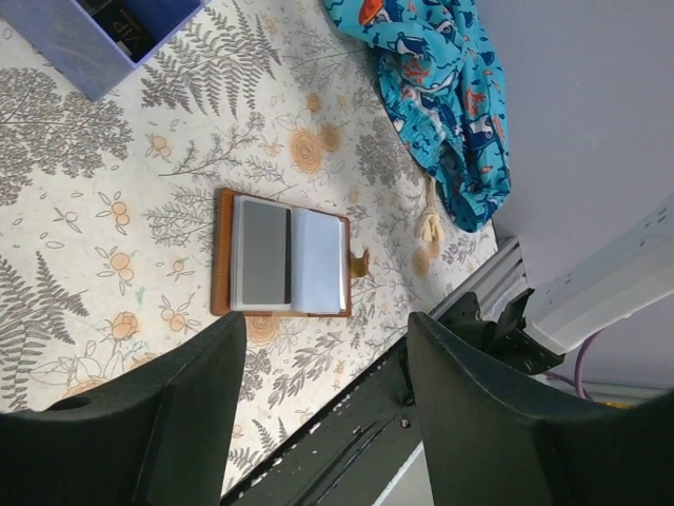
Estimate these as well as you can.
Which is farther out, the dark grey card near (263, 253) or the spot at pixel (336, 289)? The spot at pixel (336, 289).
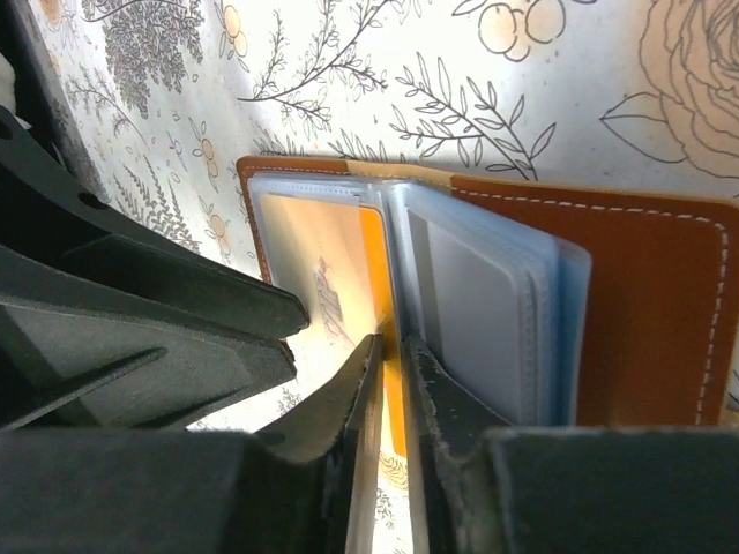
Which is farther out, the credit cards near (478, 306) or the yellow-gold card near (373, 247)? The yellow-gold card.
